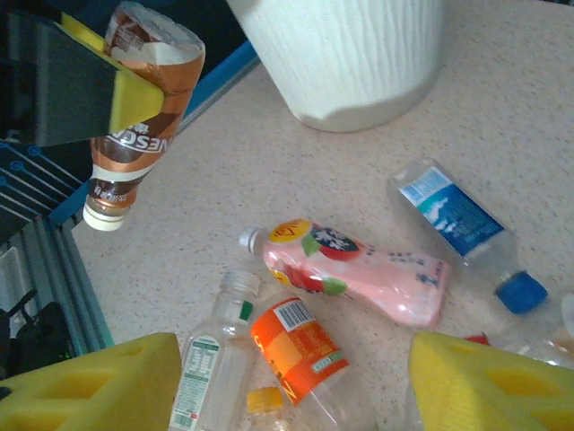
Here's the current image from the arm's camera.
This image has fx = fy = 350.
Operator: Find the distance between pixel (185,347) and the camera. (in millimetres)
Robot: 332 mm
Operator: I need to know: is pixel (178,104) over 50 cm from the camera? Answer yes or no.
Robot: no
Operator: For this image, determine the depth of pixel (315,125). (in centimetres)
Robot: 47.3 cm
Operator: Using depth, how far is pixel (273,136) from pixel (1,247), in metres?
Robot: 0.537 m
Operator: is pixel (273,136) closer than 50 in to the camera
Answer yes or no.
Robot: yes
